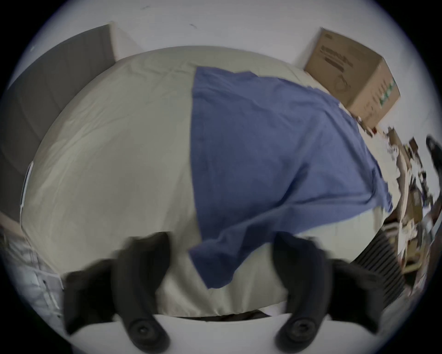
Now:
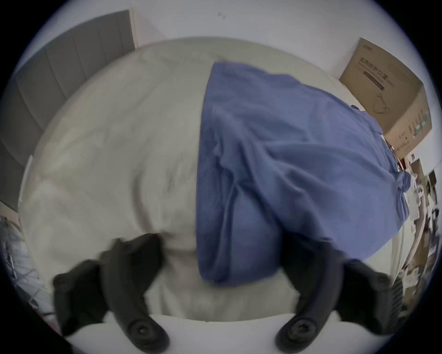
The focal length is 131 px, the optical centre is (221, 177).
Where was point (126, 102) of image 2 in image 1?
[135, 101]
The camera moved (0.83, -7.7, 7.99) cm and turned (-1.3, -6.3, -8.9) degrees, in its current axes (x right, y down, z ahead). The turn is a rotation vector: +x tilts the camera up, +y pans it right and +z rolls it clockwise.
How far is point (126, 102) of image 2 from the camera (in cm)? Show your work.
Same point in image 1: (135, 101)
Lens distortion: too large to triangulate
Estimated depth ≈ 13.4 cm
